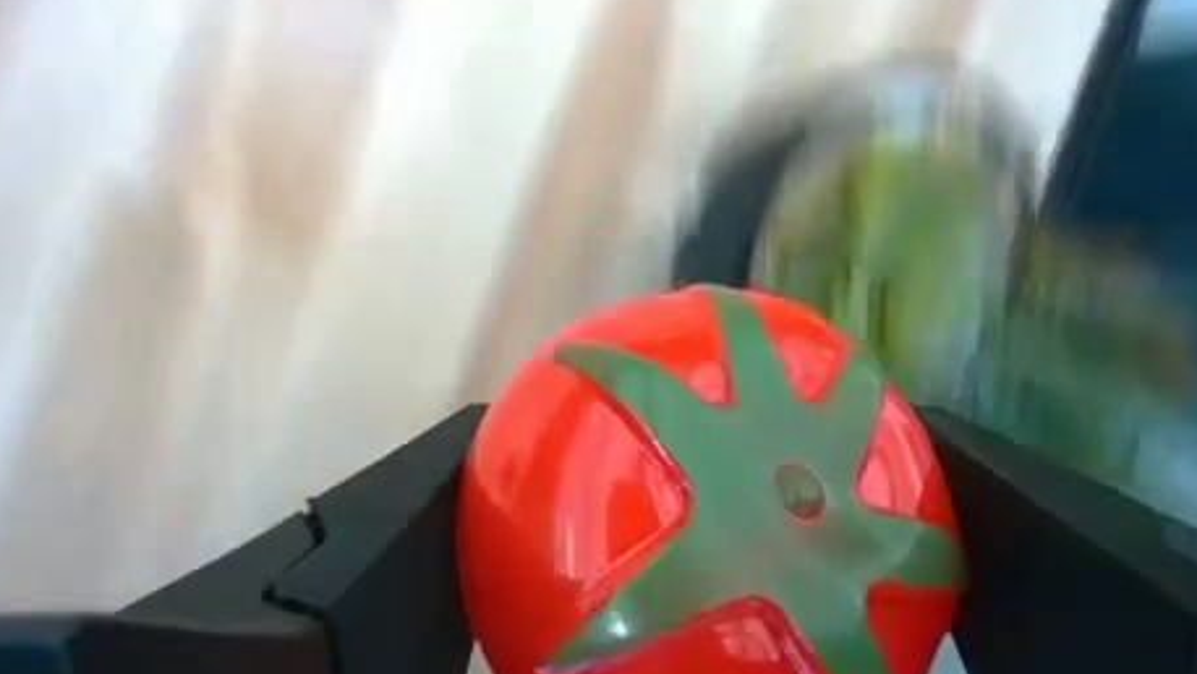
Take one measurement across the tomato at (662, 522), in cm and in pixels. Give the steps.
Real size ≈ 5.0 cm
Opposite edges: (461, 522), (955, 522)
Size in the image = 955 - 461 = 494 px
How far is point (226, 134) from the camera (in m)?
0.209
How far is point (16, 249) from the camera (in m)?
0.188
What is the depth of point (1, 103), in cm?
18.3
